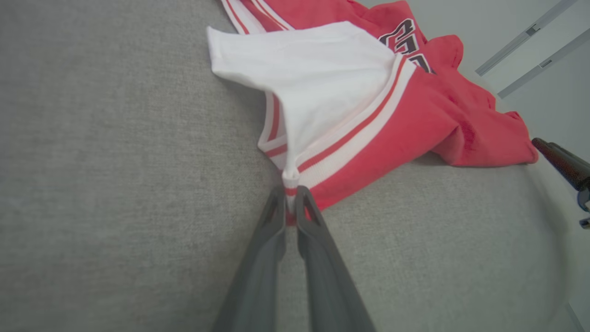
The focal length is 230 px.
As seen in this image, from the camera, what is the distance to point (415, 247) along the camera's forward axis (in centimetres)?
15.3

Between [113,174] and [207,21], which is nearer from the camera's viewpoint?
[113,174]

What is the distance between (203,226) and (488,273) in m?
0.216

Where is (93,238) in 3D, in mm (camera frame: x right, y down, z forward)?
(-73, 23, 79)

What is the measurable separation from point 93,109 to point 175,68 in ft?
0.156

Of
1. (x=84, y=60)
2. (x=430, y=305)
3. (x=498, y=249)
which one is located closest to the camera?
(x=84, y=60)

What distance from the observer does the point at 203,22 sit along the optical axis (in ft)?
0.498

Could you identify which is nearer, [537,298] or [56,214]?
[56,214]

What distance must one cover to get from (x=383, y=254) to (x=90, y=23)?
214 millimetres

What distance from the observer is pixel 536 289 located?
0.655 ft

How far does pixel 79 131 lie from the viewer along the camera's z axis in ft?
0.299

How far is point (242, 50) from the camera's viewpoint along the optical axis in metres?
0.138

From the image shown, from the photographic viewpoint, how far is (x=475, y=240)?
0.184m

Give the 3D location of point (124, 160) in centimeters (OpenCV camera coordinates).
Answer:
(-7.3, -0.7, 9.4)

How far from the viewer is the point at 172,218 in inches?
3.69

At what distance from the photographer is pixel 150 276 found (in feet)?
0.272

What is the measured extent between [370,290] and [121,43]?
0.193m

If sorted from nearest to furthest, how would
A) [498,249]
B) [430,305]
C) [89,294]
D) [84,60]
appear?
[89,294], [84,60], [430,305], [498,249]

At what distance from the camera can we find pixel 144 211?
0.296ft

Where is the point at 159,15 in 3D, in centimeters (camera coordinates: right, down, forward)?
(-8.7, -10.2, 14.0)

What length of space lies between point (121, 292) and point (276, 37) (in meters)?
0.160

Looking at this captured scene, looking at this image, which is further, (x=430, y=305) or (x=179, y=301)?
(x=430, y=305)

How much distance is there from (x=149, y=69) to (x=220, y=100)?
40mm
